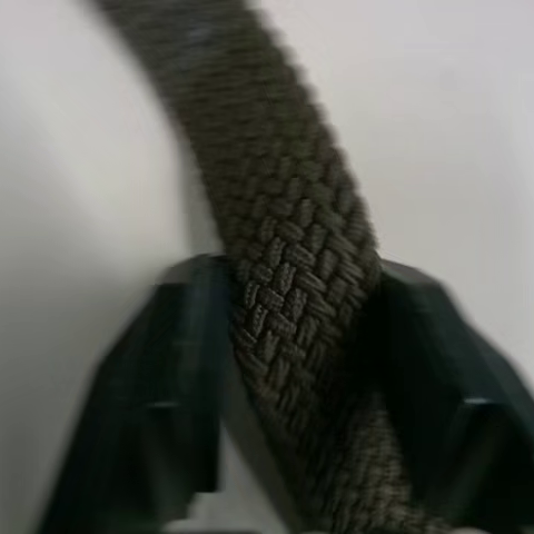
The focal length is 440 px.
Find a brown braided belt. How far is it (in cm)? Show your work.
Pixel: (295, 228)
Opposite edges: (236, 278), (370, 227)
Size in the image = sqrt((370 - 236)^2 + (278 - 227)^2) = 143 px
True size: about 2.6 cm
Distance = focal length * true size / size in the image = 440 * 2.6 / 143 = 8.0 cm
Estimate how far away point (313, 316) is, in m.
0.075
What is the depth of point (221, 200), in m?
0.084
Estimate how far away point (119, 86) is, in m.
0.108
